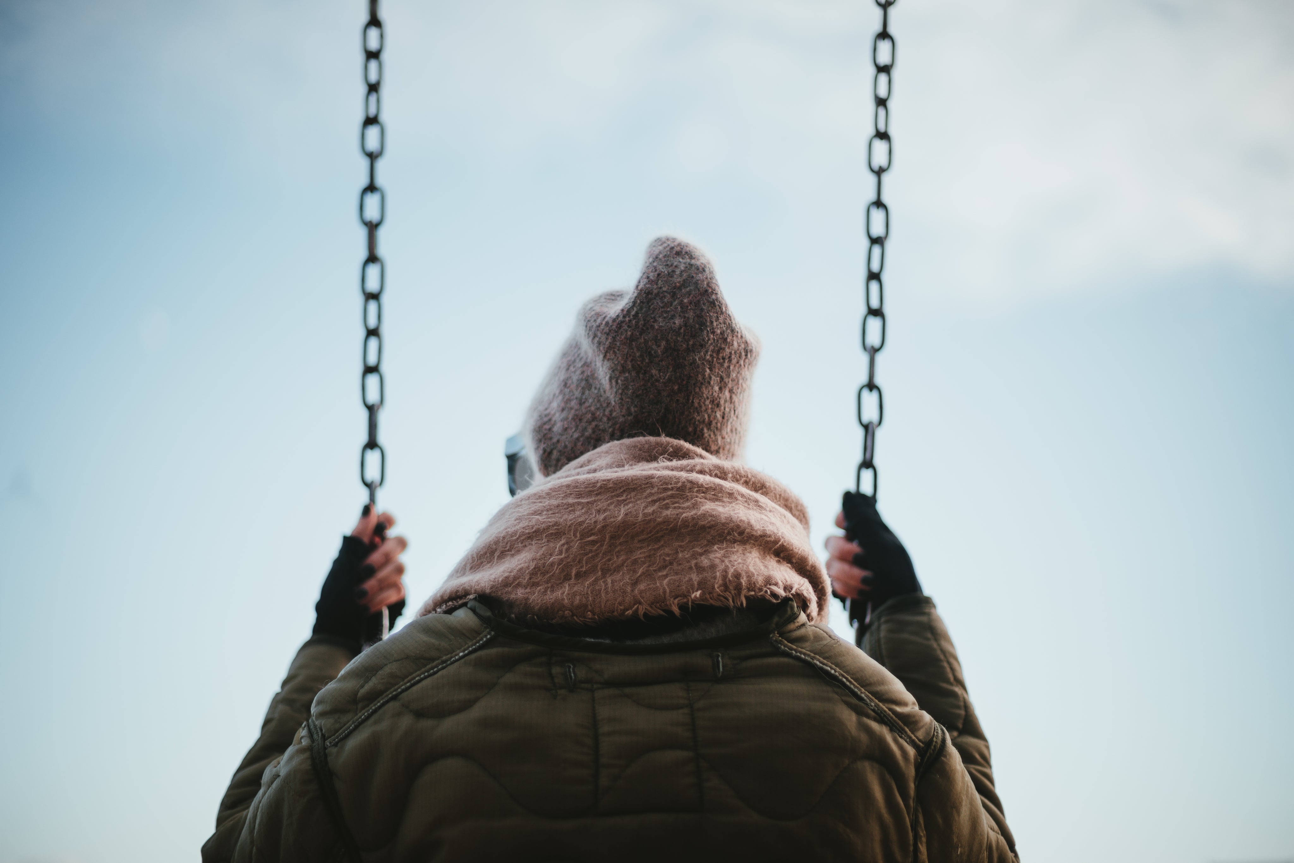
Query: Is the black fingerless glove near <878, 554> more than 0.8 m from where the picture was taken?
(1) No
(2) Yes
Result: 2
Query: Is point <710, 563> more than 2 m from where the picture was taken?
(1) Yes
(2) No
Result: 2
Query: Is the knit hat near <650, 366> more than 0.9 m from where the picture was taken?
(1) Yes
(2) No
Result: 1
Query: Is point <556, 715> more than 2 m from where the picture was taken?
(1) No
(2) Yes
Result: 1
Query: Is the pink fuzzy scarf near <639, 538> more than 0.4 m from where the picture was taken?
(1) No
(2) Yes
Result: 2
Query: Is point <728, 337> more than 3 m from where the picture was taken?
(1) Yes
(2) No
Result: 2
